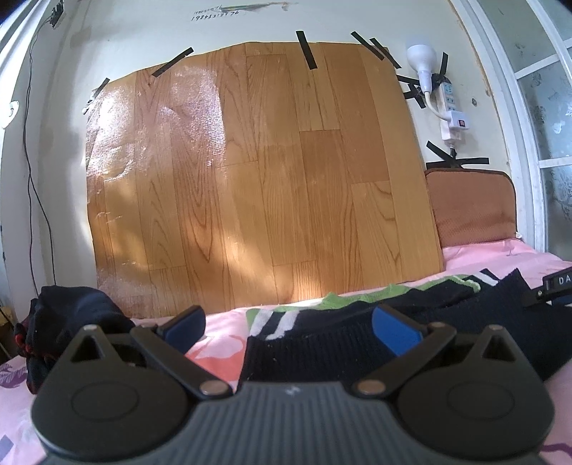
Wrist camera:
1. Does the surface at (147, 123) lie beyond 0.9 m of the camera? (yes/no)
no
2. What depth does the camera see the surface at (84, 117) at, in m? Round it. Digits only.
0.43
3. How much distance separates the camera from the surface at (359, 118), in m? Round it. Digits only.
0.52
